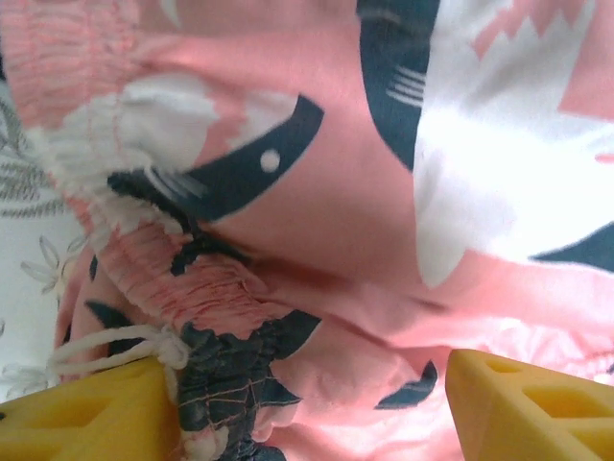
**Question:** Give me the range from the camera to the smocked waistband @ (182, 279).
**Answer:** 91 mm

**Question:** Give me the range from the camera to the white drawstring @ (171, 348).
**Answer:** 80 mm

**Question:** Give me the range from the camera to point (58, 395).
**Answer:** 70 mm

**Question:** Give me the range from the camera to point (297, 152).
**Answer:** 90 mm

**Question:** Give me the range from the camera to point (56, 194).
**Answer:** 119 mm

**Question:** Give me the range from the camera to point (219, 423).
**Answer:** 80 mm

